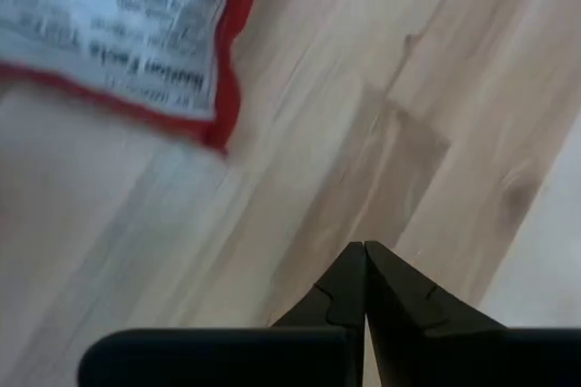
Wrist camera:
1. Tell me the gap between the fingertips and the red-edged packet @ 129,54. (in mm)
84 mm
